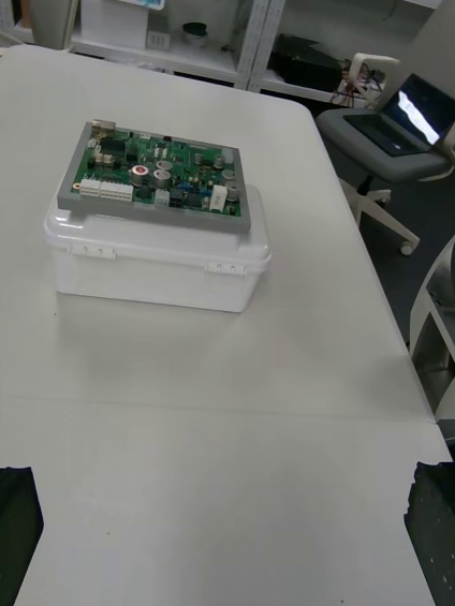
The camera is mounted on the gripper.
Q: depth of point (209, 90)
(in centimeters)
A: 103.0cm.
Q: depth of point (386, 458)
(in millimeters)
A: 463mm.
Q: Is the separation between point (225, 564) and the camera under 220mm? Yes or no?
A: No.
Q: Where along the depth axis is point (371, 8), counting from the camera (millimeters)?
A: 2540mm.
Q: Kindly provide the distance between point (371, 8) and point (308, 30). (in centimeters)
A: 40.6cm.
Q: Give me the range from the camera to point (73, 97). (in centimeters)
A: 84.7cm.
